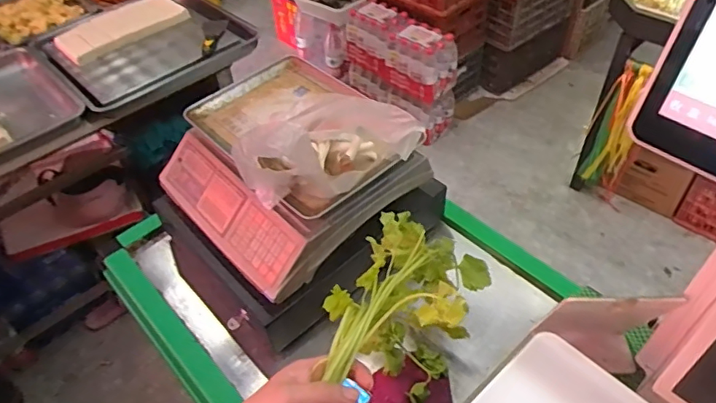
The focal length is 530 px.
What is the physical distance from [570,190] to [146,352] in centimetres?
166.9

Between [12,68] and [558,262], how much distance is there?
1.88 meters

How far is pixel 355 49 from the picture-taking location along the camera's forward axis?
2406 mm

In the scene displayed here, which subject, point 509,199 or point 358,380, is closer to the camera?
point 358,380

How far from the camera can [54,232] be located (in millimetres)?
1693

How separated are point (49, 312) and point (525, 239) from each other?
5.668ft

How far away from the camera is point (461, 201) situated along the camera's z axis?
7.695 feet

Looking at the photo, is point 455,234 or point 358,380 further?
point 455,234

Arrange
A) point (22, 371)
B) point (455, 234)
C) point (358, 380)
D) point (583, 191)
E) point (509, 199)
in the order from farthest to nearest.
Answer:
point (509, 199)
point (583, 191)
point (22, 371)
point (455, 234)
point (358, 380)

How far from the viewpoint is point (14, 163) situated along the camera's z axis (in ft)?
3.95

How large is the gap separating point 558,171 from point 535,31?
2.241 ft

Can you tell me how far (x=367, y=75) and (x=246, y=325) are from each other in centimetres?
186.0

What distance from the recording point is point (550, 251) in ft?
6.73

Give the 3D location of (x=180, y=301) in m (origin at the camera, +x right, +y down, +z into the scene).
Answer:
(-0.297, 0.167, 0.886)

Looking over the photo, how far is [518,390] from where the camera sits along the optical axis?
1.654ft

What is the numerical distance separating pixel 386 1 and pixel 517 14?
57.4 cm

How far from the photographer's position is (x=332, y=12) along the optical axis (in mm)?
2563

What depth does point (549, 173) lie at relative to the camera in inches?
92.94

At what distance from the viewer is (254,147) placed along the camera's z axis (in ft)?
1.92

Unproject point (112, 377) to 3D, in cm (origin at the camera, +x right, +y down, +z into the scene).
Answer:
(-79.2, 56.9, 170.8)

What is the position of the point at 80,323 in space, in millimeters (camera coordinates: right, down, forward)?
(-936, 409, 1784)

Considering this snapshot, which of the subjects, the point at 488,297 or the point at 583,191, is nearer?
the point at 488,297

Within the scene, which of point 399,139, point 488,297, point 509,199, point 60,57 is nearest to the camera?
point 399,139
